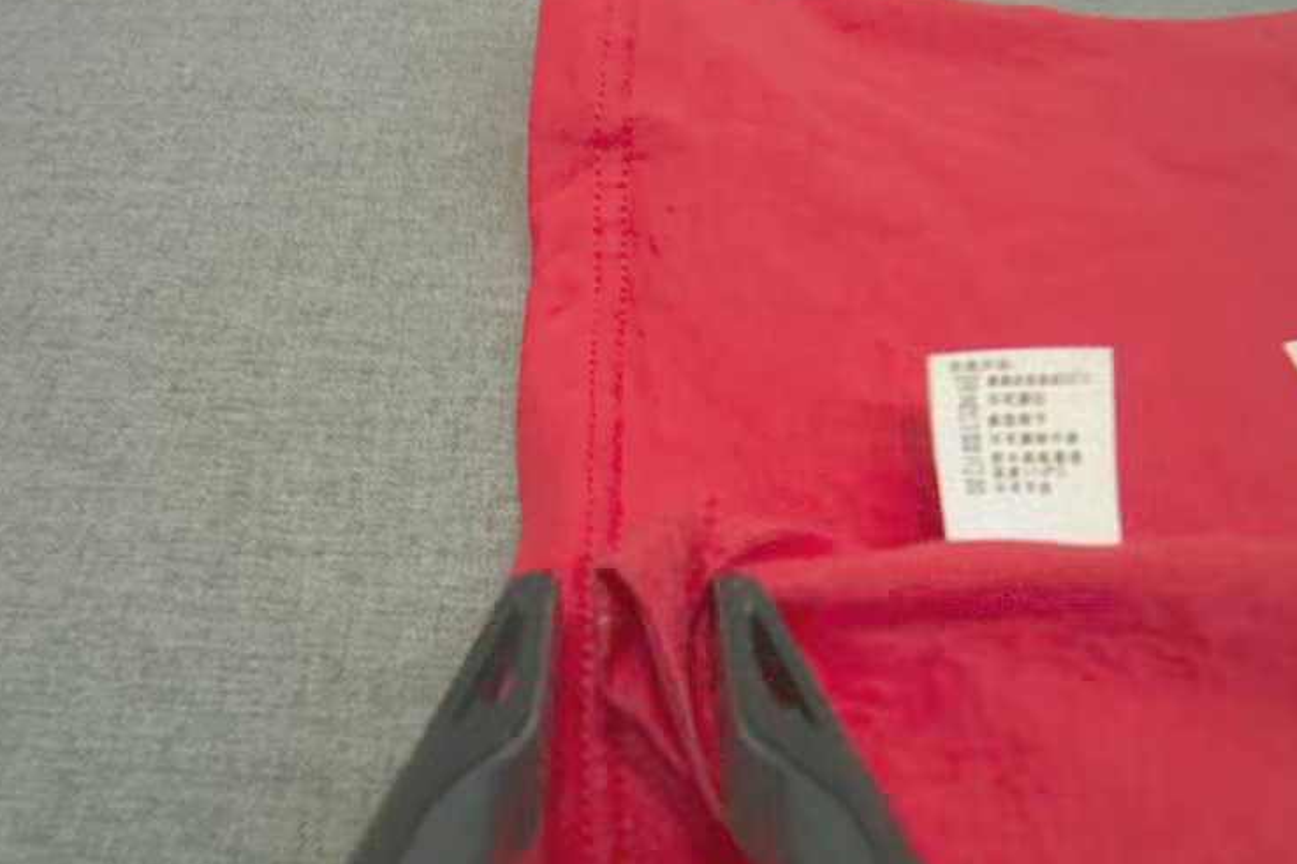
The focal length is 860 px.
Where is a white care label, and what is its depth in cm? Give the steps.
Location: (1018, 400)
Endpoints: (1019, 348), (1028, 541)
Size in the image = sqrt((1028 - 1019)^2 + (541 - 348)^2) = 193 px
Actual size ≈ 2.9 cm
Depth = focal length * actual size / size in the image = 860 * 2.9 / 193 = 12.9 cm
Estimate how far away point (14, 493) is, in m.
0.130
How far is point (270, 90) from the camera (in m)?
0.178
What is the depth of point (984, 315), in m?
0.157
